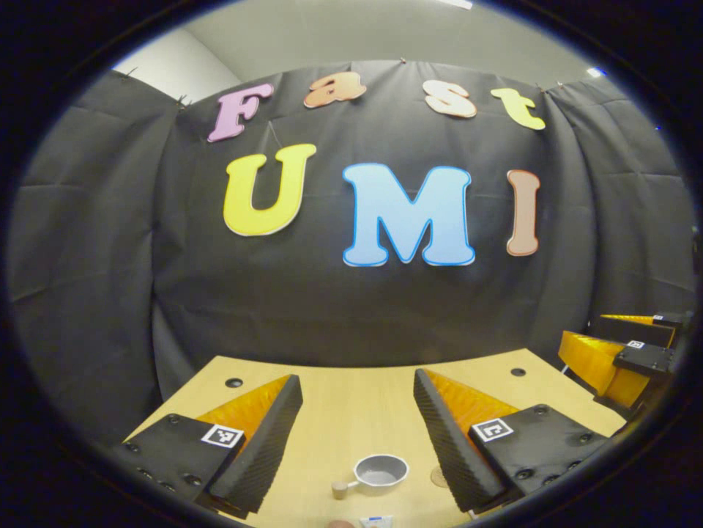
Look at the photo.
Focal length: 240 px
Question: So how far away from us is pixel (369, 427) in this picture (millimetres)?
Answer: 377

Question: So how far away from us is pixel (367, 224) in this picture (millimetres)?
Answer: 626

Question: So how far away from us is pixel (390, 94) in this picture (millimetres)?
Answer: 635

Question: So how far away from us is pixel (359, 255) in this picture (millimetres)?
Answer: 636

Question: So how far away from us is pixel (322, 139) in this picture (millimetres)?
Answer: 657

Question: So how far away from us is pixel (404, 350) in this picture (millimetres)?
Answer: 689

